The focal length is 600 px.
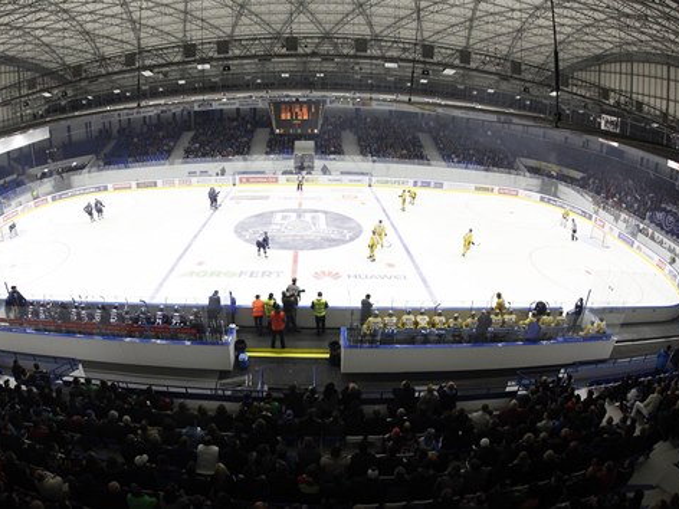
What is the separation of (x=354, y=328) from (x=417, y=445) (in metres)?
6.03

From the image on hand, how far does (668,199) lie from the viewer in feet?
121

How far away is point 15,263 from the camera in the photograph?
24.4 m

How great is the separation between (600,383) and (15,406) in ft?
43.9

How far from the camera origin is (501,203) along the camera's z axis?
3509 centimetres

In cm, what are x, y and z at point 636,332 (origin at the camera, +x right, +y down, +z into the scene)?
(973, 258, 2037)

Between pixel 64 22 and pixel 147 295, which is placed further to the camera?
pixel 64 22

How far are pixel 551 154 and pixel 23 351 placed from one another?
41.4 m

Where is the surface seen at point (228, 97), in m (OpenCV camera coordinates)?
(-7.59, -10.71, 40.34)

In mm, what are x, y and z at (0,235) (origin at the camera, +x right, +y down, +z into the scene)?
(-16707, -957, 28549)

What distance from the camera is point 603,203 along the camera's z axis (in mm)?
31989

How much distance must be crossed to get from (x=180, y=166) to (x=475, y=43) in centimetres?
1948

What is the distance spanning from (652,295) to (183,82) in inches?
1300

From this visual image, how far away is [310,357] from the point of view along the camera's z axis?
1687cm

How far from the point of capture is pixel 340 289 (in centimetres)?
2126

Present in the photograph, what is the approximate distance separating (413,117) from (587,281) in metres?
32.1

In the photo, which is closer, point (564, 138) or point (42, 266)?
point (42, 266)

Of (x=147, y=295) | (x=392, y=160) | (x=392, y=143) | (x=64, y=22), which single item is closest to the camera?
(x=147, y=295)

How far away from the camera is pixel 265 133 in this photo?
49.9 meters

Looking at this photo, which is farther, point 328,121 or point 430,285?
point 328,121

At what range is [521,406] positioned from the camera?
473 inches

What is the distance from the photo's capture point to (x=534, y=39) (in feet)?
112

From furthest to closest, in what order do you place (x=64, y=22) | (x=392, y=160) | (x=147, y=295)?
(x=392, y=160)
(x=64, y=22)
(x=147, y=295)
